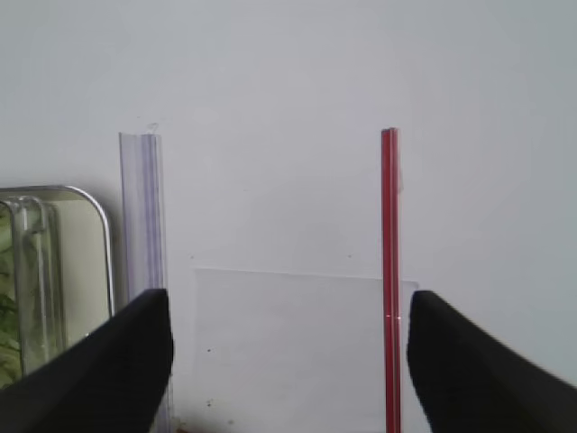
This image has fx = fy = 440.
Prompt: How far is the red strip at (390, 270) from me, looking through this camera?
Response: About 30.5cm.

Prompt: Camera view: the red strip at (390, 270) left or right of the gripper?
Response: Right.

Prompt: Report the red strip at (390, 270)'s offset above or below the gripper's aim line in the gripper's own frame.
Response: Down by 8.1cm.

